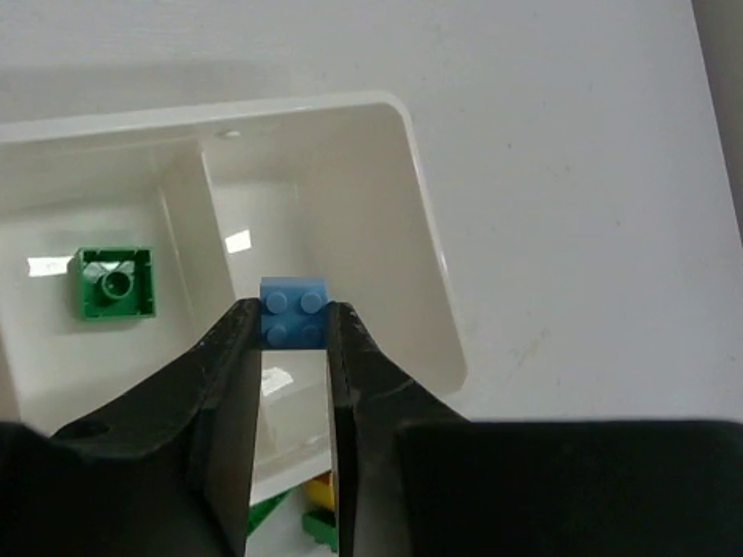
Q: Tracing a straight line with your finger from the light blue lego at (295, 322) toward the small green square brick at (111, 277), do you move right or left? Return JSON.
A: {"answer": "left"}
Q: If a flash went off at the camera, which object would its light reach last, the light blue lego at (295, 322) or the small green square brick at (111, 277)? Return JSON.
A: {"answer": "the small green square brick"}
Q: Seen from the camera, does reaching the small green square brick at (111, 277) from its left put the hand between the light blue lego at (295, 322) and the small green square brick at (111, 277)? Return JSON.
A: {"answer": "no"}
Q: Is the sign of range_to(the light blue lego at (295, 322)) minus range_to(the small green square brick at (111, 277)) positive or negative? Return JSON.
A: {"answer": "negative"}
